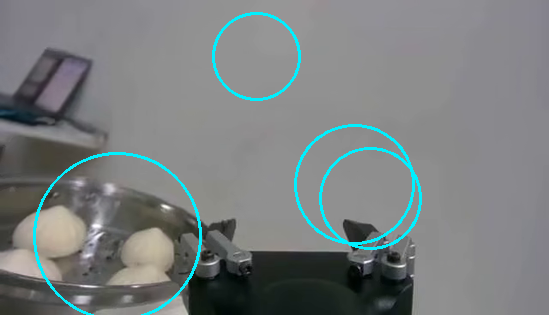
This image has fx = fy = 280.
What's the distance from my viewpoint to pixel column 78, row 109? 0.972 metres.
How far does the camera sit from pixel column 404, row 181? 0.443 metres.
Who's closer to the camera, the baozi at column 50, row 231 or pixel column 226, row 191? The baozi at column 50, row 231.
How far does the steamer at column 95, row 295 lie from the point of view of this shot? 0.218 metres.
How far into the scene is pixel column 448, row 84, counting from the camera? 0.434 metres.
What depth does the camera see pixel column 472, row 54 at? 0.425 metres.
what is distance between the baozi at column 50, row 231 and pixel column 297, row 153 0.392 metres.
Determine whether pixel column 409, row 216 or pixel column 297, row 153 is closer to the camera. Pixel column 409, row 216.
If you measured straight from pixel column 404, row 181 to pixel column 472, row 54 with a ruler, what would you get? 0.220 metres.
